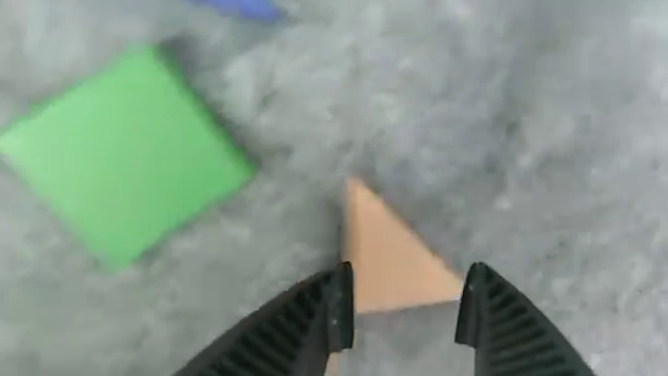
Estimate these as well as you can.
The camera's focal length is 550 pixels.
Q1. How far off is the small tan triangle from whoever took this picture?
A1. Close to 0.139 metres.

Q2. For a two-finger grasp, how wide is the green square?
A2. It's about 0.038 metres across.

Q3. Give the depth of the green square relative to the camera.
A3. About 0.116 metres from the camera.

